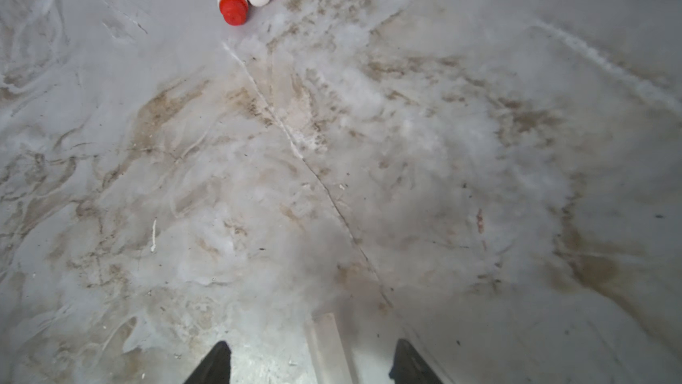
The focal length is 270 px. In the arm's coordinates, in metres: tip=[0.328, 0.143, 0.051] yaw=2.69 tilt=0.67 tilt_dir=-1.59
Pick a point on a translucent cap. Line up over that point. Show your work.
Translucent cap: at (331, 363)
Spot straight below the gripper: (334, 322)
Error right in the picture ≈ -0.002 m
Error up in the picture ≈ -0.018 m
Picture right, in the arm's axes = (cos(yaw), sin(yaw)) = (cos(2.69), sin(2.69)) = (-0.900, 0.436)
Picture up, in the arm's axes = (-sin(yaw), cos(yaw)) = (-0.436, -0.900)
Move = error right · picture right + error up · picture up = -0.002 · (-0.900, 0.436) + (-0.018) · (-0.436, -0.900) = (0.010, 0.015) m
Goal = tip + move = (0.328, 0.143) + (0.010, 0.015) = (0.338, 0.158) m
Distance to move = √(0.010² + 0.015²) = 0.018 m
Lined up before moving (within 0.02 m)? 0.018 < 0.02, so yes
